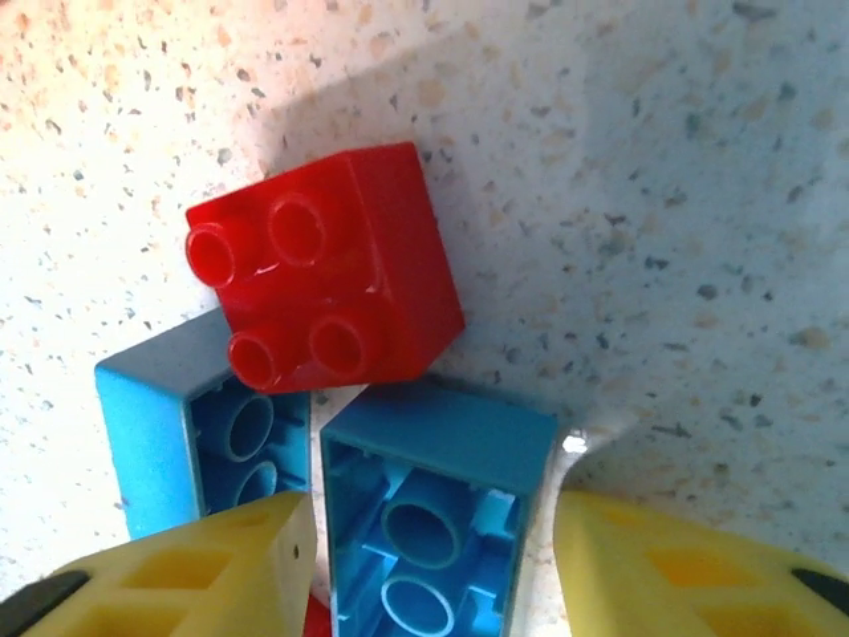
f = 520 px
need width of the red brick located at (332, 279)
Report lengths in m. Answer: 0.04 meters
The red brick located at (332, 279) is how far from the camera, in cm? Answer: 7 centimeters
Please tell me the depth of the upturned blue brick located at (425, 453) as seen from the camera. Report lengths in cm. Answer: 7 centimeters
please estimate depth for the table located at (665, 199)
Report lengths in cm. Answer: 7 centimeters
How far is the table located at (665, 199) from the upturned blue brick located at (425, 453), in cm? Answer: 5 centimeters
